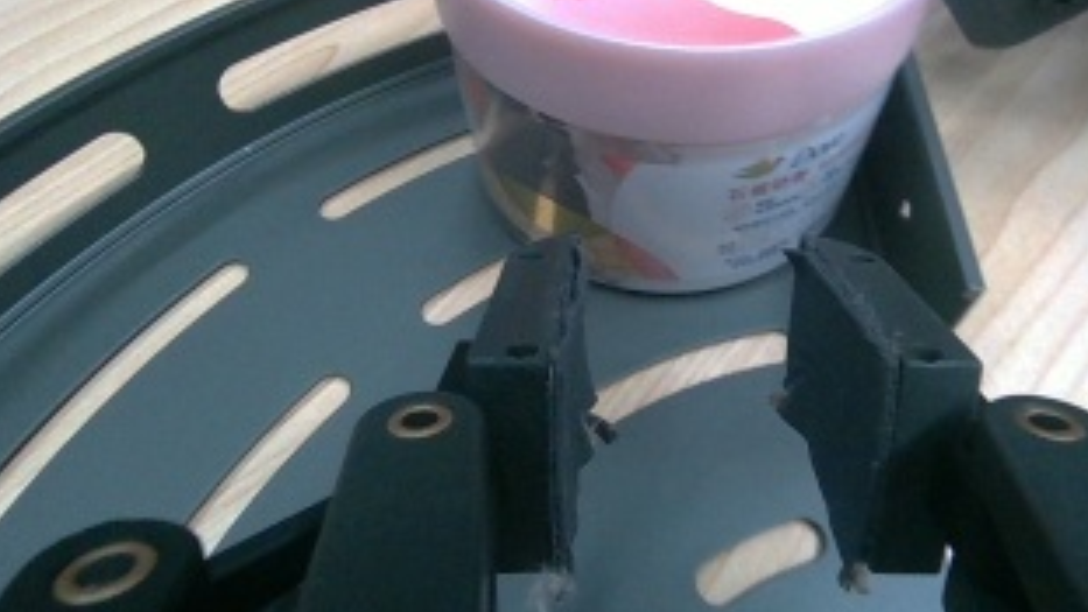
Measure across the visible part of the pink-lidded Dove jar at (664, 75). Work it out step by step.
Real size ≈ 7.8 cm
Edges: (460, 75), (893, 75)
Apparent size = 893 - 460 = 433 px
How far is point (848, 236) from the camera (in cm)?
17.9
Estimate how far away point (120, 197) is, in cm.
17.2
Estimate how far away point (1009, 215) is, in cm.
18.7
